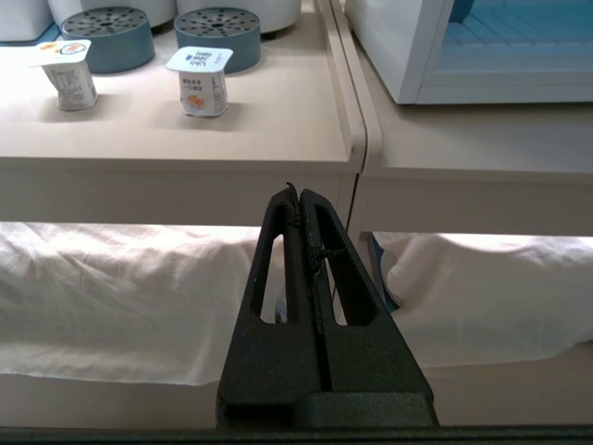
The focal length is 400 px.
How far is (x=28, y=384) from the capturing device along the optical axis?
80.4 cm

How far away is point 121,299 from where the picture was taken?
724 mm

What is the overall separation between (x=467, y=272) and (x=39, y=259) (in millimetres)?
765

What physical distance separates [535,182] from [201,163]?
34.4 cm

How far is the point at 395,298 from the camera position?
818 millimetres

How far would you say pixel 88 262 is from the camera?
2.341ft

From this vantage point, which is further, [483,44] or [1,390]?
[1,390]

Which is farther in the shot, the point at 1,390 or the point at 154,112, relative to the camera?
the point at 1,390

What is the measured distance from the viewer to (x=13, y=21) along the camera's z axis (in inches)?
22.81

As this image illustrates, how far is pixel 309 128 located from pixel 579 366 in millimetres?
762

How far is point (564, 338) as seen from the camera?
2.692 feet

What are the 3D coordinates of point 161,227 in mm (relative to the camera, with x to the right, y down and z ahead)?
(-252, 9, 738)

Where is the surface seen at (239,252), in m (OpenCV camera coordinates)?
(-0.099, 0.052, 0.695)

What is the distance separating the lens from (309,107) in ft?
1.600

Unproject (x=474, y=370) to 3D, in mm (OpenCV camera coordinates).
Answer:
(346, 289, 817)

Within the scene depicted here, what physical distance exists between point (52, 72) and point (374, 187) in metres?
0.376

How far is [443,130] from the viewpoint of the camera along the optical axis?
46.7cm

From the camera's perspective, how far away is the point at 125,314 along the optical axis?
2.421ft

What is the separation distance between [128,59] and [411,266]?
1.868 ft

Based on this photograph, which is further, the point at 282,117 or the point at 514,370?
the point at 514,370

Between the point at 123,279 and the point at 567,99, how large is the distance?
709mm
